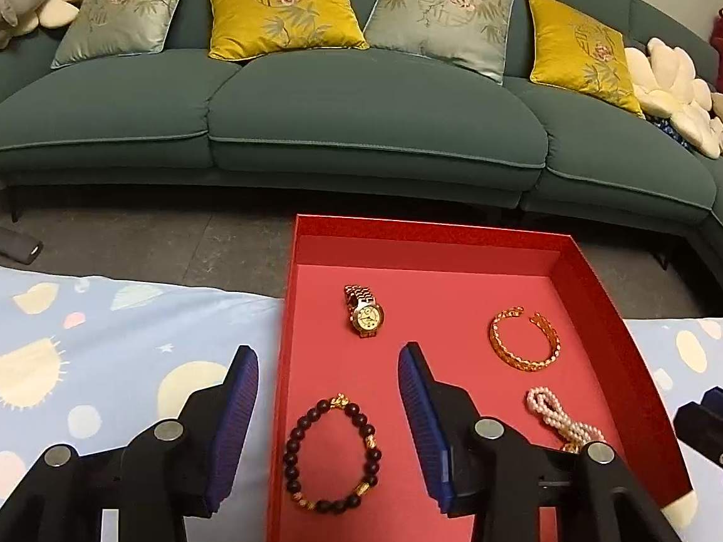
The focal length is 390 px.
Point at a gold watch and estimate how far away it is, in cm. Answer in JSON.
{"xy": [365, 319], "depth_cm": 26.1}
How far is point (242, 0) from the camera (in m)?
0.867
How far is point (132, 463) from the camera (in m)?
0.063
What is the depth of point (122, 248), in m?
0.888
